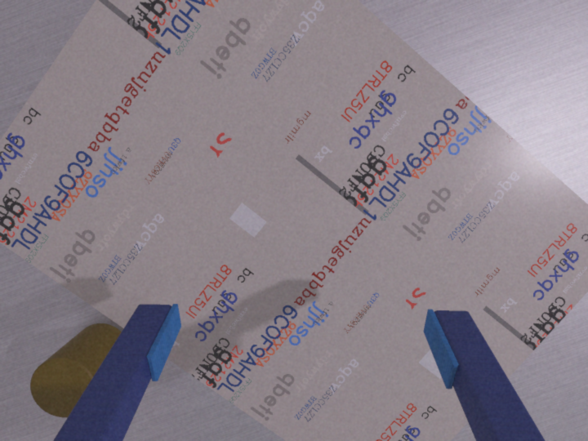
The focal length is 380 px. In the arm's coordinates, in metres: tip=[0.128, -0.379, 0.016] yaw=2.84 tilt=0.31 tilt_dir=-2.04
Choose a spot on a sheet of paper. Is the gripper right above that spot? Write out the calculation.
Sheet of paper: pixel (289, 207)
Going straight down, the gripper lands at: (296, 274)
Error right in the image ≈ -0.004 m
Error up in the image ≈ 0.037 m
Image right, in the arm's axes = (cos(yaw), sin(yaw)) = (cos(2.84), sin(2.84)) = (-0.955, 0.297)
Image up, in the arm's axes = (-sin(yaw), cos(yaw)) = (-0.297, -0.955)
Move = error right × image right + error up × image up = -0.004 × (-0.955, 0.297) + 0.037 × (-0.297, -0.955) = (-0.007, -0.037) m
Goal = tip + move = (0.128, -0.379) + (-0.007, -0.037) = (0.121, -0.416) m
Distance to move = √((-0.007)² + (-0.037)²) = 0.038 m
Lined up (within 0.02 m)? 0.038 ≥ 0.02, so no
